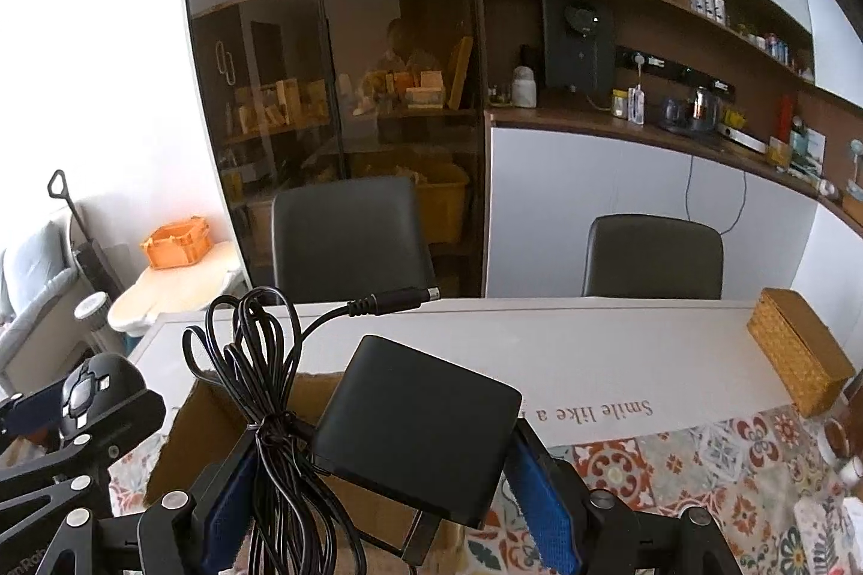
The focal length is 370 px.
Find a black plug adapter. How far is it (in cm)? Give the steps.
Pixel: (411, 425)
Edge pixels: (331, 397), (504, 462)
Apparent span = √((504 − 331)² + (462 − 397)²) = 185 px
Real span ≈ 5.1 cm
Depth = focal length × real span ÷ apparent span = 370 × 5.1 ÷ 185 = 10.2 cm
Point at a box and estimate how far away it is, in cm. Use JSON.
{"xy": [207, 425], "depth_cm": 30.8}
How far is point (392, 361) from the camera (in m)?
0.10
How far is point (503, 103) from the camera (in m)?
0.96
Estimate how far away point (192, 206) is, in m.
1.46
